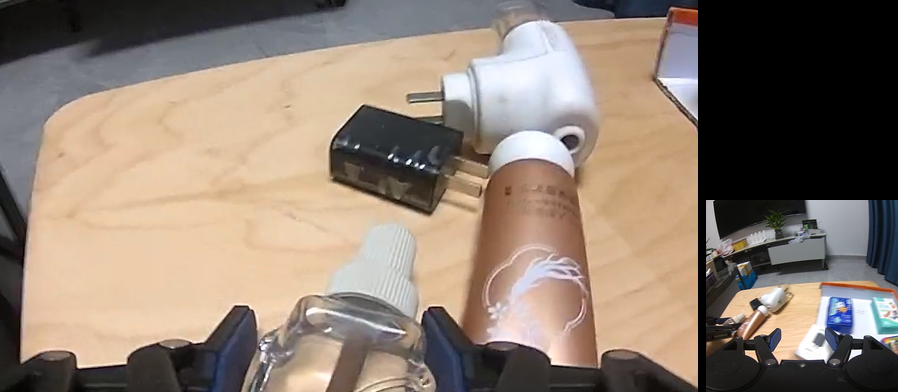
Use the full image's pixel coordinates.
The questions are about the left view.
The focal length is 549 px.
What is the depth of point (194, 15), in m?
1.27
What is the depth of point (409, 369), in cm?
13.0
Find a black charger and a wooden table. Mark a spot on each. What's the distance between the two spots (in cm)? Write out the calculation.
Black charger: at (396, 156), depth ≈ 21.1 cm
Wooden table: at (210, 200), depth ≈ 22.4 cm
Gap in the image plane ≈ 7.8 cm
Depth gap = 22.4 − 21.1 = 1.3 cm
Straight-line distance = √(gap in the image plane² + depth gap²) = √(7.8² + 1.3²) = 7.9 cm
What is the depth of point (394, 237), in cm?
16.5
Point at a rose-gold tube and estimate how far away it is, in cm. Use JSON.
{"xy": [533, 267], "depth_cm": 15.6}
